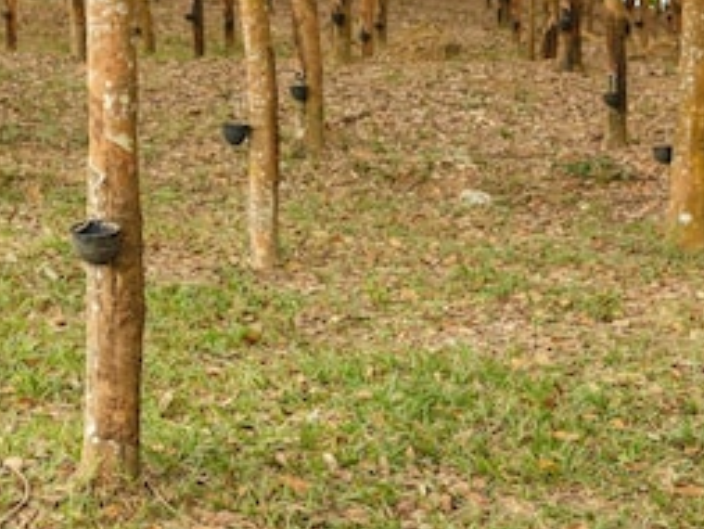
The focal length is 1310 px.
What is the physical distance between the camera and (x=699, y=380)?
7002mm

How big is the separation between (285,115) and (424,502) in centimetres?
849

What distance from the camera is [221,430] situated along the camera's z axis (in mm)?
5979

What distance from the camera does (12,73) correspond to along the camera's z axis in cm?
1457

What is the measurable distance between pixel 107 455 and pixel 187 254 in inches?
167

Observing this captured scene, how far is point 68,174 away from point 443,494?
6744 millimetres

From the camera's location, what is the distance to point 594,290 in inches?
341

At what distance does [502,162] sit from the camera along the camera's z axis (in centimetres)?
1255

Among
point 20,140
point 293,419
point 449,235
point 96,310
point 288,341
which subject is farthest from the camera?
point 20,140

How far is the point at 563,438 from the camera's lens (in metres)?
6.07

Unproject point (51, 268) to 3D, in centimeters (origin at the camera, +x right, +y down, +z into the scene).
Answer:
(-196, 3, 852)

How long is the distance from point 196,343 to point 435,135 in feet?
21.1

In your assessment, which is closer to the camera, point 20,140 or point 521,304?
point 521,304

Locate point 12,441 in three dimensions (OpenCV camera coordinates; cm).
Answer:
(-146, 76, 566)

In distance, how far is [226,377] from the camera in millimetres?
6778

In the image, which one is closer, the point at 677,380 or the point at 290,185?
the point at 677,380

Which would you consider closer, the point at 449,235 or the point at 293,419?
the point at 293,419

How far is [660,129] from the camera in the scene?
13.9 m

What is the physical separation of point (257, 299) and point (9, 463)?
2.98 metres

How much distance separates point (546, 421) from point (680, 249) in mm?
4001

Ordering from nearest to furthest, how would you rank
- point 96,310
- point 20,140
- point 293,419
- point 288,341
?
point 96,310
point 293,419
point 288,341
point 20,140

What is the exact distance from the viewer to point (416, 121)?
1368 cm

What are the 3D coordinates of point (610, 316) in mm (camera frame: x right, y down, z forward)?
(1595, 313, 8191)
